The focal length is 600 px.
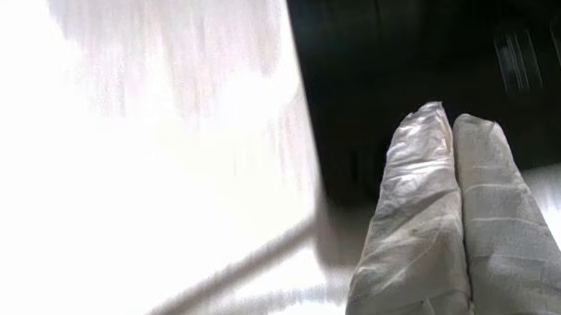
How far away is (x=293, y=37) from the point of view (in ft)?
0.69

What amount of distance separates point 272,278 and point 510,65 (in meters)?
0.11

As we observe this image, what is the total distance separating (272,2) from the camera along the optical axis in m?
0.22

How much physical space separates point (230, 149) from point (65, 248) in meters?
0.07

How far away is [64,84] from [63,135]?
0.02m

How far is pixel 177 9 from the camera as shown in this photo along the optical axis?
223 mm

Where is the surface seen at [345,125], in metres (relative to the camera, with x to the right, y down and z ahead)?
(0.023, -0.011, 0.205)

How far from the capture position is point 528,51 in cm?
19.7

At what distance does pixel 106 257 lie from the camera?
22.4 cm

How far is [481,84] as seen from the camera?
0.653 feet

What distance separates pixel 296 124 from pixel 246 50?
3.2cm

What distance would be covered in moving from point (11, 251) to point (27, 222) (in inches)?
0.45

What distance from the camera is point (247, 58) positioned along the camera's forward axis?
0.22m

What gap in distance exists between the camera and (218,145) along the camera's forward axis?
8.61 inches

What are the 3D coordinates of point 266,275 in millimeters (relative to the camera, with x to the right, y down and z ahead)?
(-4, 41, 213)

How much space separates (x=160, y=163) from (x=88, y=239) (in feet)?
0.12

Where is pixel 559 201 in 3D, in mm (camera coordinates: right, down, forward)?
(96, 15, 194)

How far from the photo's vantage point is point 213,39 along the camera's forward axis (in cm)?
22.0
